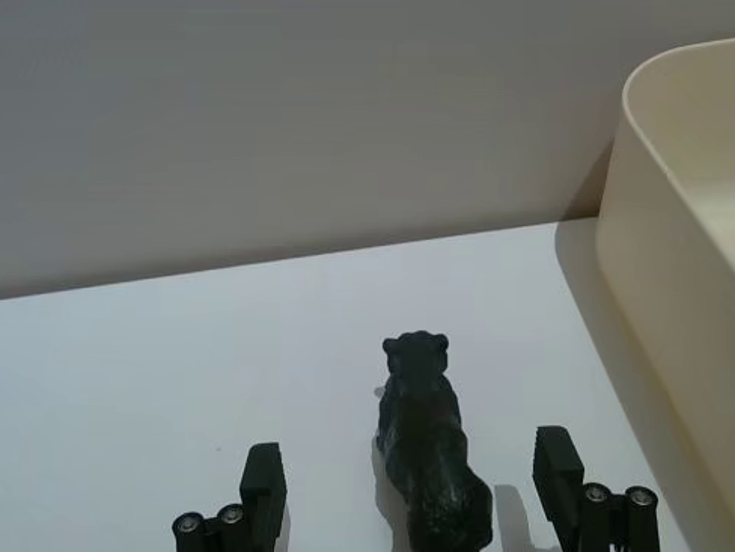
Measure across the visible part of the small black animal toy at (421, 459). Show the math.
Physical size ≈ 2.4 cm
Edge pixels: (386, 470), (467, 447)
Size in pixels = √((467 − 386)² + (470 − 447)²) = 84 px
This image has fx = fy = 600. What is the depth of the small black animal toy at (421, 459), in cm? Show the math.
Distance = focal length × physical size ÷ size in pixels = 600 × 2.4 ÷ 84 = 17.1 cm
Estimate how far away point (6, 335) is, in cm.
23.4
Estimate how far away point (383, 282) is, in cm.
25.8
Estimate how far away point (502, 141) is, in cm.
25.1
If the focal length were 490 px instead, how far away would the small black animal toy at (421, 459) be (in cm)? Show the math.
Distance = focal length × physical size ÷ size in pixels = 490 × 2.4 ÷ 84 = 14.0 cm
